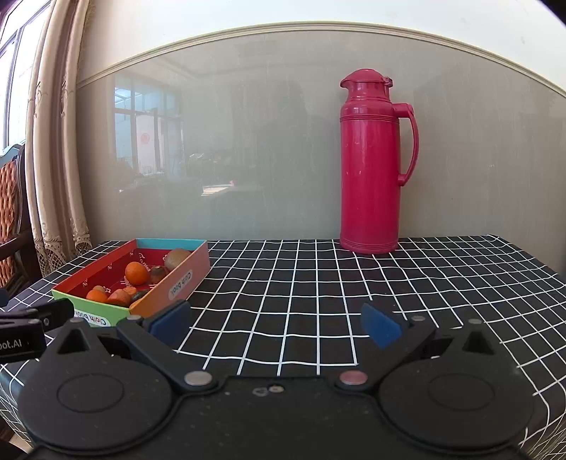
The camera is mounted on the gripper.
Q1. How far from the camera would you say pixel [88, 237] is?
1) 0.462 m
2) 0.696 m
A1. 2)

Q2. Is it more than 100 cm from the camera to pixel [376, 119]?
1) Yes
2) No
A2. 2)

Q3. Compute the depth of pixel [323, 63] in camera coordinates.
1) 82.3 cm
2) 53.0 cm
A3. 2)

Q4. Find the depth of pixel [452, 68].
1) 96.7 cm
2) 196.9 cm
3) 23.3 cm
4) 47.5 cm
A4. 4)

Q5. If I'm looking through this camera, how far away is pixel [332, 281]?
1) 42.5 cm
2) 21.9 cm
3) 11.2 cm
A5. 1)

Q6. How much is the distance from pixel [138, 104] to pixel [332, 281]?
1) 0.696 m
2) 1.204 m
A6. 1)

